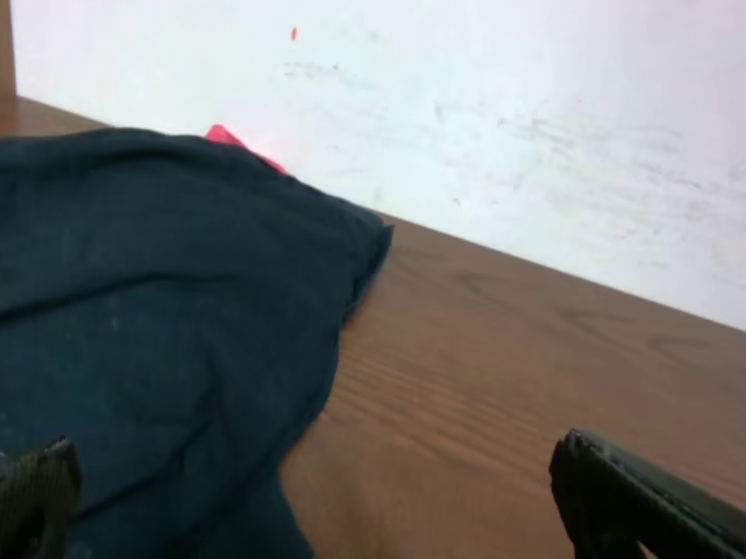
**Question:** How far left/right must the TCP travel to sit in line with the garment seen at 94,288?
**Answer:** 11.3 cm to the left

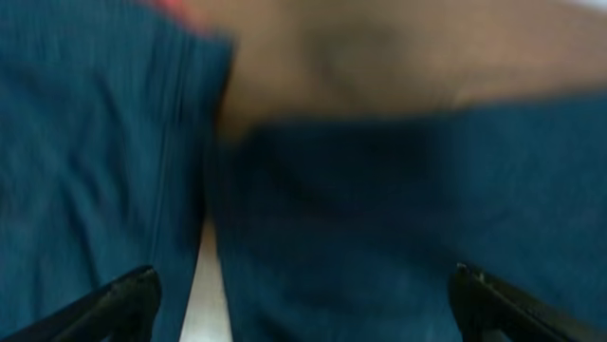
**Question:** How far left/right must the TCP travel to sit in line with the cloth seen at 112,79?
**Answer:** 8.8 cm to the left

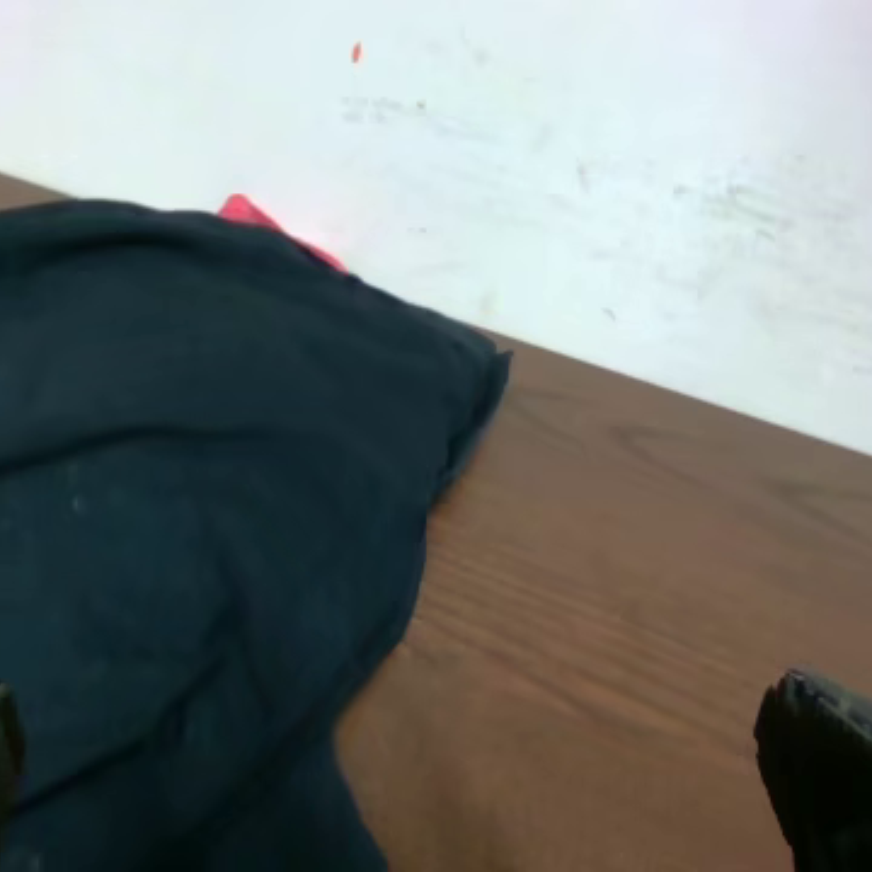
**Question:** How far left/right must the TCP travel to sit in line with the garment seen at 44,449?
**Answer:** 11.2 cm to the left

